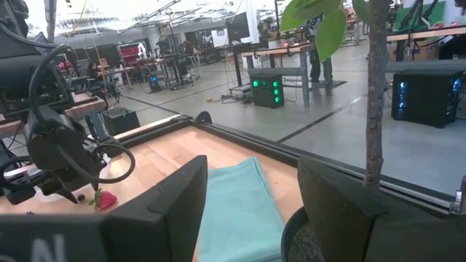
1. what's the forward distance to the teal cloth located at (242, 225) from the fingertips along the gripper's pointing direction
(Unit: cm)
16.6 centimeters
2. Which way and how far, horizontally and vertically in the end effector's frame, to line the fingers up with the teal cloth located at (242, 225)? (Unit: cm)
right: 0.2 centimeters, then down: 18.3 centimeters
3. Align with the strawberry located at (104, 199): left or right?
left
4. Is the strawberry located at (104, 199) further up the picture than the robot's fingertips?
no
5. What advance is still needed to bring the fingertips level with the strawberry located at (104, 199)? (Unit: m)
0.282 meters
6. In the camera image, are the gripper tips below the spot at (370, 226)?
no
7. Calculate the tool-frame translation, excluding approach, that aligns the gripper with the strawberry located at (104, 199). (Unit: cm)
left: 25.9 centimeters, then down: 22.9 centimeters
